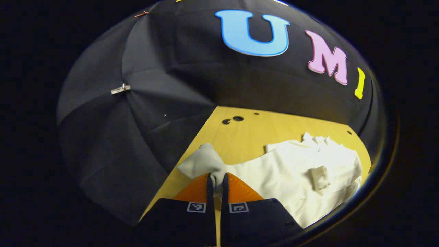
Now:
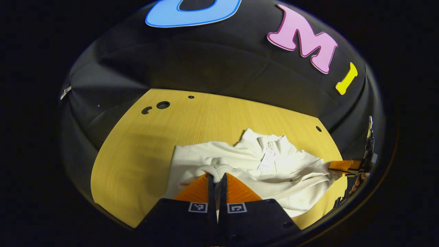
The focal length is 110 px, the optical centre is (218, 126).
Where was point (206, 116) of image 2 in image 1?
[274, 127]
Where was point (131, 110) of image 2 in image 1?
[209, 120]
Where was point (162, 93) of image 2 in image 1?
[231, 110]
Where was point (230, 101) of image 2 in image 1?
[285, 116]
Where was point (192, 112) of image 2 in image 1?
[263, 124]
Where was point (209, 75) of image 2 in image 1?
[271, 96]
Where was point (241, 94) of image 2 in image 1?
[292, 111]
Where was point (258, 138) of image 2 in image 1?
[311, 140]
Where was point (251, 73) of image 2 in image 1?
[299, 94]
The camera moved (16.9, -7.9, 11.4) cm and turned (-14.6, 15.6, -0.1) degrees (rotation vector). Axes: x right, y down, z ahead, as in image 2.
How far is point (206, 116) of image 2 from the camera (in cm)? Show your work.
Same point in image 1: (274, 127)
Lens distortion: too large to triangulate
Depth ≈ 39.0 cm
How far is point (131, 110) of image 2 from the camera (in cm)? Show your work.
Same point in image 1: (209, 120)
Lens distortion: too large to triangulate
Depth ≈ 32.6 cm
